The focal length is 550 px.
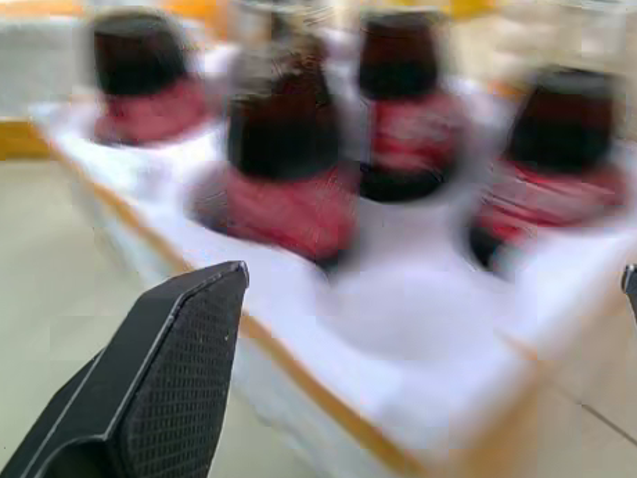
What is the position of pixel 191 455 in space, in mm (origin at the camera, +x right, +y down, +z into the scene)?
(-17, 29, 74)

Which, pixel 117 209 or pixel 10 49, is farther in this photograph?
pixel 10 49

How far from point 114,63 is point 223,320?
0.563 feet

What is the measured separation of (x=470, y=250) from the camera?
21.3 centimetres

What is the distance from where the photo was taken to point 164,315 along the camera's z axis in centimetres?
7.5

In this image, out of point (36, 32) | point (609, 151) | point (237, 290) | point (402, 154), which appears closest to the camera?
point (237, 290)

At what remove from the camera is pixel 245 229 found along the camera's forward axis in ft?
0.622

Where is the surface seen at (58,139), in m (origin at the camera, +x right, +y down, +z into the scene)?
(-0.112, -0.043, 0.244)

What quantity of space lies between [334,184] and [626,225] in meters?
0.100

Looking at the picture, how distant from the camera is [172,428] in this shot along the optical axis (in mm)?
69

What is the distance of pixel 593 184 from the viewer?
0.564 ft

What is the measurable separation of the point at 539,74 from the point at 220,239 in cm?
11.7

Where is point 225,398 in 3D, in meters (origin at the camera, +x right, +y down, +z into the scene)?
(-0.015, 0.026, 0.088)

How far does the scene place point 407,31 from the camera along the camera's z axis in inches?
8.20

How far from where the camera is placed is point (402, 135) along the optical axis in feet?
0.737

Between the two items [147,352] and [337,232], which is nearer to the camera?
[147,352]

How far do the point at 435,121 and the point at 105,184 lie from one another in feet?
0.434

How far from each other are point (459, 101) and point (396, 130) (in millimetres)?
30

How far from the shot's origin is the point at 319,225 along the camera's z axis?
0.190 metres

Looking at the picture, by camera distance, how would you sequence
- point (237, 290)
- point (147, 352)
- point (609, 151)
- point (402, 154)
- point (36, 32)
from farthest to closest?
point (36, 32) → point (402, 154) → point (609, 151) → point (237, 290) → point (147, 352)

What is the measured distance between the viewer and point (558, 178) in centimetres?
17.5

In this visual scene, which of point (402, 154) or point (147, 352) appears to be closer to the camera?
point (147, 352)

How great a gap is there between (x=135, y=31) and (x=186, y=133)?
0.044 metres
